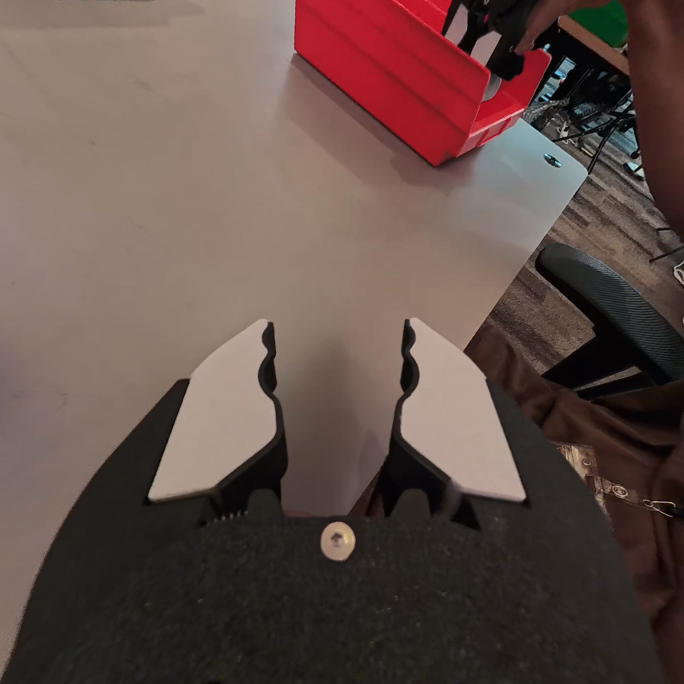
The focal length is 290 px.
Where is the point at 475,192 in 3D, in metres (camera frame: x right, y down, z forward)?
(0.173, -0.194, 0.372)

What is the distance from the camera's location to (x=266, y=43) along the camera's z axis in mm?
386

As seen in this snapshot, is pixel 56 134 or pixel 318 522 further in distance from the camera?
pixel 56 134

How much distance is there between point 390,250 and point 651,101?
0.319 m

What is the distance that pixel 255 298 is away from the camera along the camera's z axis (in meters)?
0.212

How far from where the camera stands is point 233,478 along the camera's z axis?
6.3 centimetres

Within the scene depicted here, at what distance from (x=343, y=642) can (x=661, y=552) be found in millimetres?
287

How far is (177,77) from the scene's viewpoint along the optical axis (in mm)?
300

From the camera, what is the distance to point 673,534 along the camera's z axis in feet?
0.655

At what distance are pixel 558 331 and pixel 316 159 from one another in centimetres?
153.0

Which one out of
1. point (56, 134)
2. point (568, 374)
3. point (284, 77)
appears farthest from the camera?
point (568, 374)

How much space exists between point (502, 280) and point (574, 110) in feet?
12.303

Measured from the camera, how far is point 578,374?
419mm

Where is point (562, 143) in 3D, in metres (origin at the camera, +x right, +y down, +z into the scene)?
(1.893, -1.703, 2.461)

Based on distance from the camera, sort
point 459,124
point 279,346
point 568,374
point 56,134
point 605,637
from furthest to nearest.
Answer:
point 568,374 > point 459,124 > point 56,134 > point 279,346 > point 605,637

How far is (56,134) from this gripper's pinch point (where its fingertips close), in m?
0.282

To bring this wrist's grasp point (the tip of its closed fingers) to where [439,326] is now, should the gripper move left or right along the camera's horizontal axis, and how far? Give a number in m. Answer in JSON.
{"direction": "right", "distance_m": 0.087}

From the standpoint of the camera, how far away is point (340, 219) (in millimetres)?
275

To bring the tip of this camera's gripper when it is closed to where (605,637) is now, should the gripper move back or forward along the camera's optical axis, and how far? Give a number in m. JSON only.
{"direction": "back", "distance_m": 0.101}

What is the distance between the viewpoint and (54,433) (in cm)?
14.5

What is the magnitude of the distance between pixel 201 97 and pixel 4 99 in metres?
0.152

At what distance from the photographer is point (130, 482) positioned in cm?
6.2

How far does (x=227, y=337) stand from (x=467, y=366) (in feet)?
0.507

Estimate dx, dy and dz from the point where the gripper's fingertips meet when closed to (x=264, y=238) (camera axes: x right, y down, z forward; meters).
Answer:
(-0.063, -0.076, 0.096)

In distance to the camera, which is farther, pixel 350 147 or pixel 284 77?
pixel 284 77

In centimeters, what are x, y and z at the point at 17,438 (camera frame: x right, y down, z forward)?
(-15.8, 4.7, 14.0)

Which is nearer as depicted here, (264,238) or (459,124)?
(264,238)
